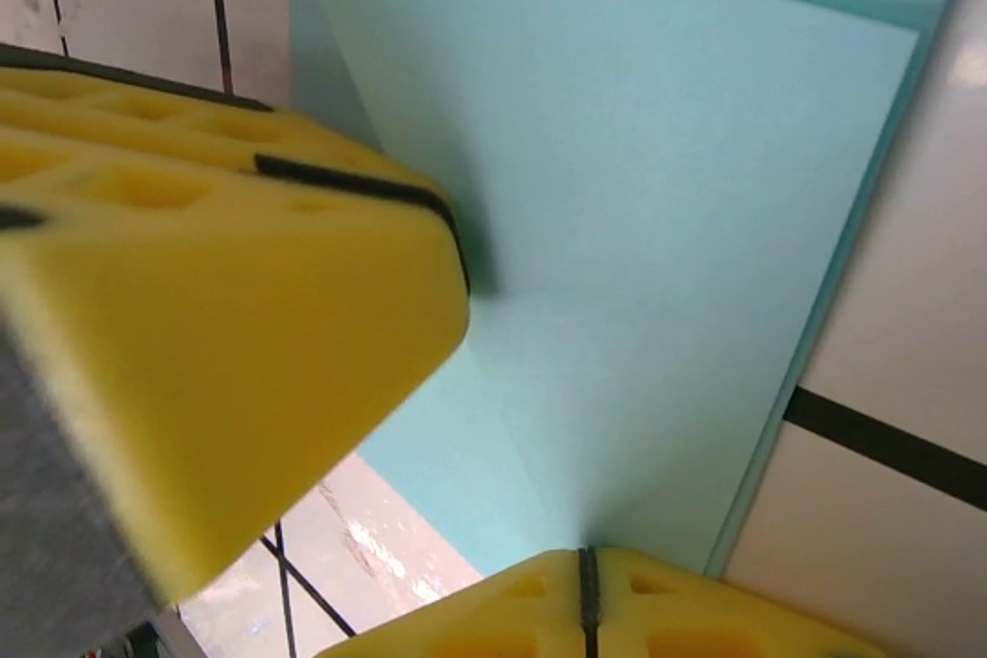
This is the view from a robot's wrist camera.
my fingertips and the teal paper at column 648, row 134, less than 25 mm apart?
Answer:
No
